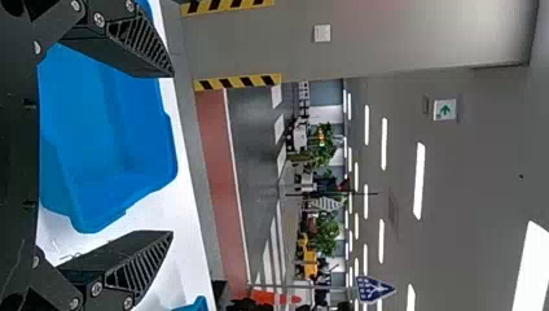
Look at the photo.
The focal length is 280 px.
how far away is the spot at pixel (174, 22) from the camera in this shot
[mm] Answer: 2249 millimeters
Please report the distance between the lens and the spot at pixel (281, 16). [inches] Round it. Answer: 89 inches
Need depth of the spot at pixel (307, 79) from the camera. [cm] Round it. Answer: 234 centimeters
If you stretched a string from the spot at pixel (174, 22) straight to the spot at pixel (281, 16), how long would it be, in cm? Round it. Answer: 87 centimeters
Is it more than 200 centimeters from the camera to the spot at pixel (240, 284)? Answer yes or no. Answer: Yes
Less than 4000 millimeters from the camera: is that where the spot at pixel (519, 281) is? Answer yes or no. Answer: Yes
